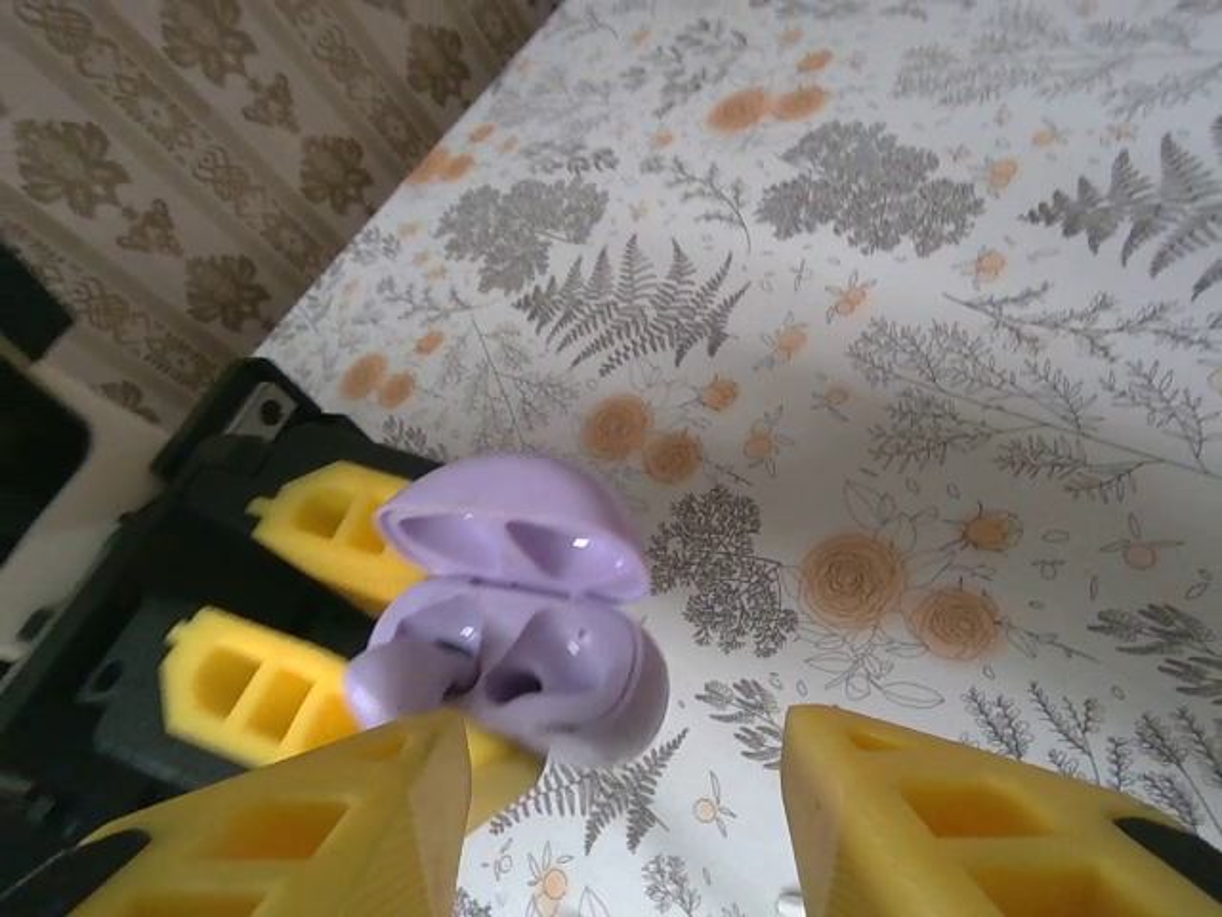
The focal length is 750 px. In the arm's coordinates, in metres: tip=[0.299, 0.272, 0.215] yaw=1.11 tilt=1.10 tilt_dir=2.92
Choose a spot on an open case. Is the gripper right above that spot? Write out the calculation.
Open case: pixel (518, 612)
Spot straight below the gripper: (883, 880)
Error right in the picture ≈ -0.017 m
Error up in the picture ≈ 0.021 m
Picture right, in the arm's axes = (cos(yaw), sin(yaw)) = (cos(1.11), sin(1.11)) = (0.445, 0.896)
Picture up, in the arm's axes = (-sin(yaw), cos(yaw)) = (-0.896, 0.445)
Move = error right * picture right + error up * picture up = -0.017 * (0.445, 0.896) + 0.021 * (-0.896, 0.445) = (-0.026, -0.006) m
Goal = tip + move = (0.299, 0.272) + (-0.026, -0.006) = (0.273, 0.266) m
Length of the move = sqrt((-0.026)^2 + (-0.006)^2) = 0.027 m
Lined up (within 0.02 m)? 0.027 >= 0.02, so no
